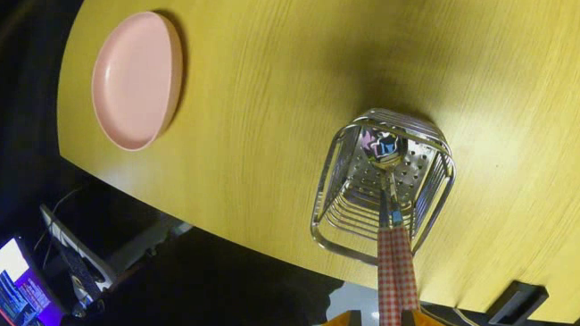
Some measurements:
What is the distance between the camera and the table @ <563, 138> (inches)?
around 6.7 inches
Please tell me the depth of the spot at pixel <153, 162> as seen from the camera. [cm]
around 42.3 centimeters
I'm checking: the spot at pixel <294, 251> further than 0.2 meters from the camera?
yes
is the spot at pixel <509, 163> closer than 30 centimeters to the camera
yes
